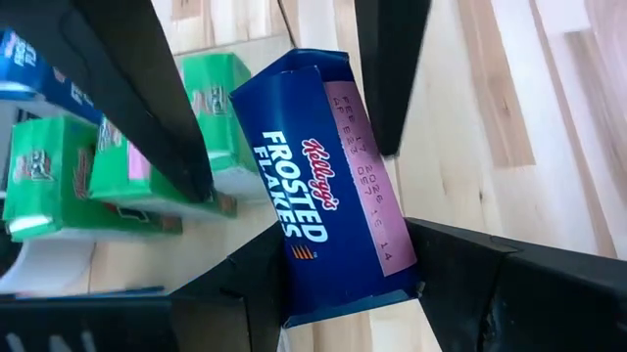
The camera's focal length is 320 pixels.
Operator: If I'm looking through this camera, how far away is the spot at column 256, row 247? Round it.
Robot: That's 3 inches.
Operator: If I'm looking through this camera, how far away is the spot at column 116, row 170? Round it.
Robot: That's 7 inches.
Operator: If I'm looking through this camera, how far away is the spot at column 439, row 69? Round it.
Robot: That's 14 inches.
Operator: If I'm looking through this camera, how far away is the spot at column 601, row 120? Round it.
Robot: That's 12 inches.
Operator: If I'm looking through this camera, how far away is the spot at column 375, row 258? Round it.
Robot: That's 3 inches.
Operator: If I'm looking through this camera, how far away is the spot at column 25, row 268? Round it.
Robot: That's 12 inches.
